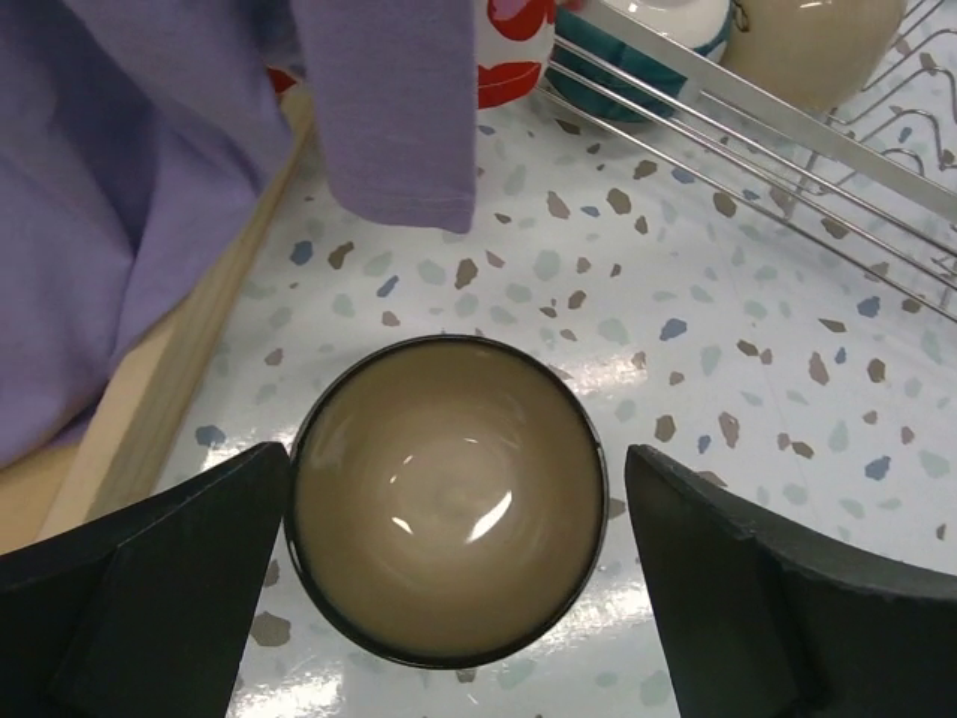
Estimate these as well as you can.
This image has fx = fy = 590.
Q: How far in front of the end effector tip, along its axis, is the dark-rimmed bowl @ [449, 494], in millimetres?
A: 51 millimetres.
